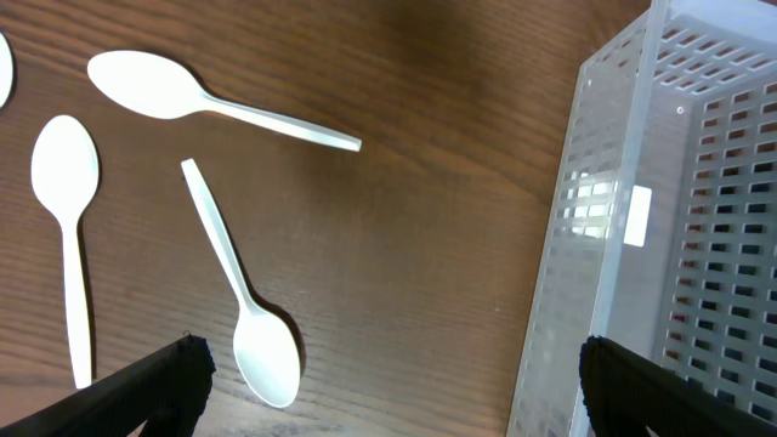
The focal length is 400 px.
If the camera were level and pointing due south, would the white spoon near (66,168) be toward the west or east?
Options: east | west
east

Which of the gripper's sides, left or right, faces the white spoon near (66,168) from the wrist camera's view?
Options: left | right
left

